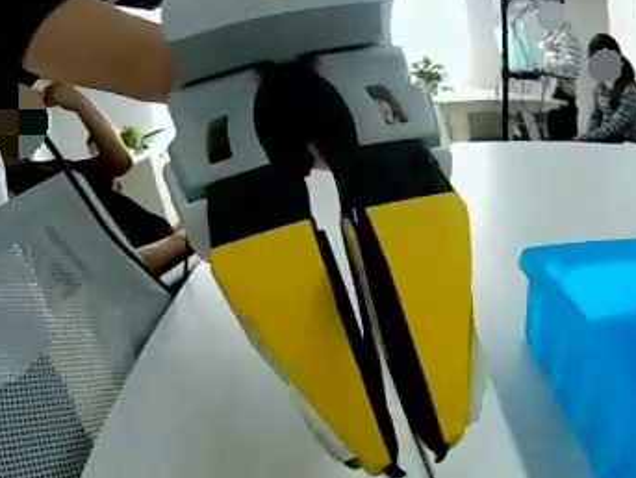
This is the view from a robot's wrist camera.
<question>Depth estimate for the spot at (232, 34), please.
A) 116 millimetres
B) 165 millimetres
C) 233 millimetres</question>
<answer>A) 116 millimetres</answer>
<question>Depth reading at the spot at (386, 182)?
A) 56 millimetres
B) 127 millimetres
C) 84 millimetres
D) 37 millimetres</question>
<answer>C) 84 millimetres</answer>
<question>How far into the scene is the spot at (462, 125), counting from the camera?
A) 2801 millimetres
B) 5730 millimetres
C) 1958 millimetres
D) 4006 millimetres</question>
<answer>A) 2801 millimetres</answer>
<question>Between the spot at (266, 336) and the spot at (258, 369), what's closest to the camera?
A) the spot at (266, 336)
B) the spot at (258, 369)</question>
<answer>A) the spot at (266, 336)</answer>
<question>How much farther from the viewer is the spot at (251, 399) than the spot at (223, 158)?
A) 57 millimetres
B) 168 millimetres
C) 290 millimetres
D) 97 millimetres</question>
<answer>D) 97 millimetres</answer>
